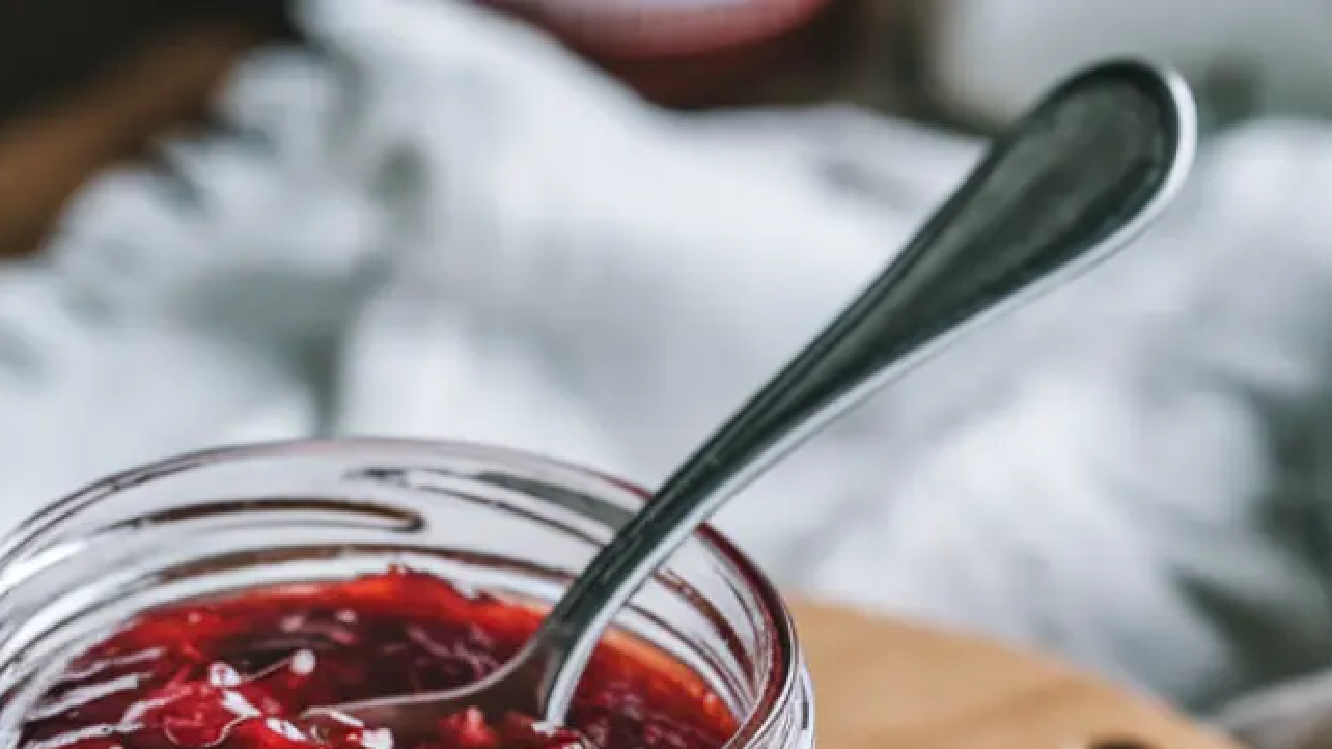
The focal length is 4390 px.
The distance between the lens and the metal spoon at <880, 337> is 17.1 in.
